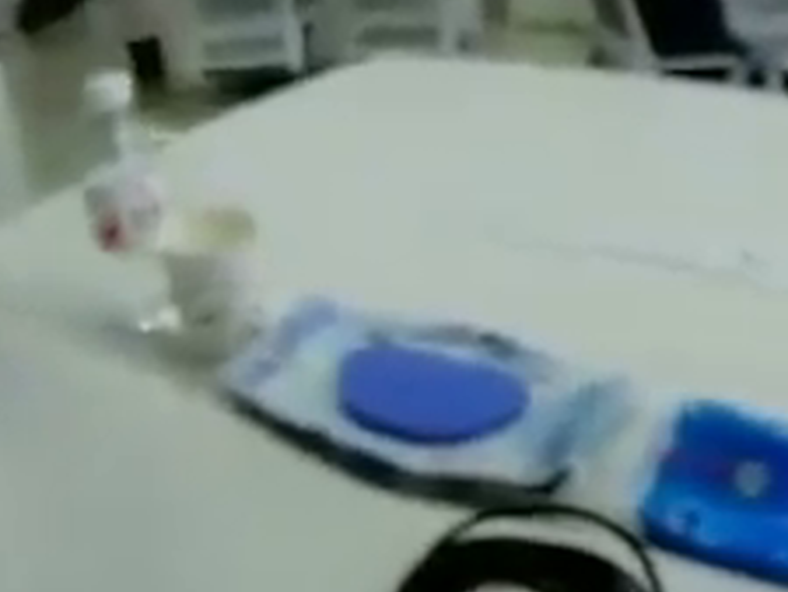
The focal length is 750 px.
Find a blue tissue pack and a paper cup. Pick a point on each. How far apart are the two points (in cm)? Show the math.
Blue tissue pack: pixel (758, 495), depth ≈ 31.5 cm
Paper cup: pixel (204, 243), depth ≈ 46.6 cm
Offset across the image ≈ 32.2 cm
Depth offset = 46.6 - 31.5 = 15.1 cm
Distance = sqrt(offset across the image^2 + depth offset^2) = sqrt(32.2^2 + 15.1^2) = 35.6 cm
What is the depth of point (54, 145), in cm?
371.5
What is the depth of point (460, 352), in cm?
44.7
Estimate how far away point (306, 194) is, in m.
0.710
